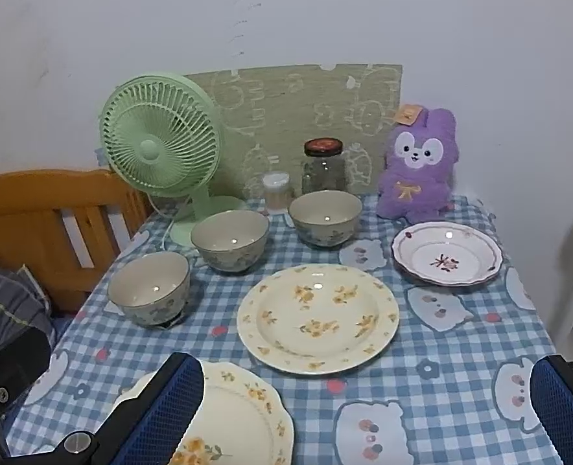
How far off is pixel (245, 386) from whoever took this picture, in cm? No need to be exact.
42 cm or so.
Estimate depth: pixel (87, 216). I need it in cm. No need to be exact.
About 92 cm.
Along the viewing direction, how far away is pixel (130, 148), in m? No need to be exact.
Roughly 0.59 m.
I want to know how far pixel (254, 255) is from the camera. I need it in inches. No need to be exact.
24 in or so.
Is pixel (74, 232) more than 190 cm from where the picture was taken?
nope
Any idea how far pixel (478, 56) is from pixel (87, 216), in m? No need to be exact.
Roughly 0.95 m in a straight line.
